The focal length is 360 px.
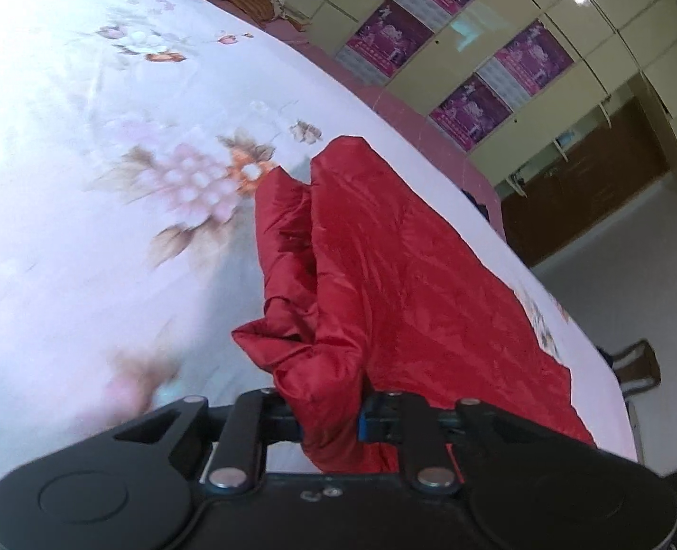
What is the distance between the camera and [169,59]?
279 millimetres

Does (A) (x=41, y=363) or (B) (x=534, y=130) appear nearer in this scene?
(A) (x=41, y=363)

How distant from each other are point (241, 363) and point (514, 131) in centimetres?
246.2

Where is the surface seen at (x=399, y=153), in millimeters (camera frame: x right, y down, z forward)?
(88, -177, 490)

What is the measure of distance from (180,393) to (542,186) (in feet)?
10.360

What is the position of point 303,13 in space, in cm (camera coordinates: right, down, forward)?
(-21.4, -167.7, 179.7)

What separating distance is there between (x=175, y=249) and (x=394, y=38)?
7.347 ft

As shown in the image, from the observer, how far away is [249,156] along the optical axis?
0.276 m

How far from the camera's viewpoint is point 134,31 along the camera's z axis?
0.268m

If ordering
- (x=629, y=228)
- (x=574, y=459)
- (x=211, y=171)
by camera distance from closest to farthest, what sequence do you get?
(x=574, y=459) < (x=211, y=171) < (x=629, y=228)

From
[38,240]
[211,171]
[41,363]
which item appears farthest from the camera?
[211,171]

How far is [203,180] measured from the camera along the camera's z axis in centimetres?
23.0

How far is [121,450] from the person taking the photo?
0.059 m

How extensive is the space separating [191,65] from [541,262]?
351.4 centimetres

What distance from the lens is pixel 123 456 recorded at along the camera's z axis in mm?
58

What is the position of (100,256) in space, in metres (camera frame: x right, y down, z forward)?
(-0.123, -0.012, 0.153)

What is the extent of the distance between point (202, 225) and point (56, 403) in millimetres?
136

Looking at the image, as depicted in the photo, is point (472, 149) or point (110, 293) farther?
point (472, 149)

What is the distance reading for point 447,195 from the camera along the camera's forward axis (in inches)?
20.69

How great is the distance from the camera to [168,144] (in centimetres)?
22.4

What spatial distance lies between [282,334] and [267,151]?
0.212m

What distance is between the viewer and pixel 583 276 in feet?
8.530

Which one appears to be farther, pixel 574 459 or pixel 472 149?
pixel 472 149
